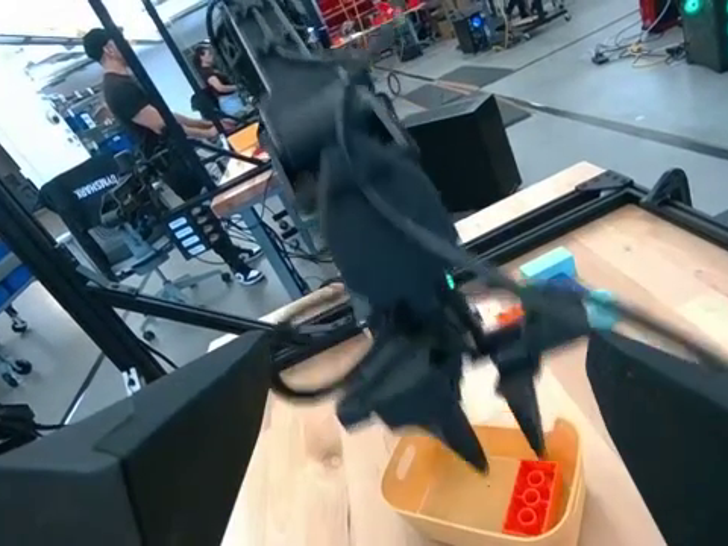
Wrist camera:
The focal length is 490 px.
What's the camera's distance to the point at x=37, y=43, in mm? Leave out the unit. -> 4398
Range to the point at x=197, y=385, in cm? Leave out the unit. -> 7.8
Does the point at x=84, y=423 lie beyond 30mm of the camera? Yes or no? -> yes
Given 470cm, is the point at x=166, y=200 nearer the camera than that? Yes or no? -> yes
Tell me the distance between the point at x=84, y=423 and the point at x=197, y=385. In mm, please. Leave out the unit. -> 16
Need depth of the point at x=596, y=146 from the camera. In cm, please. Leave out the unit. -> 282.9
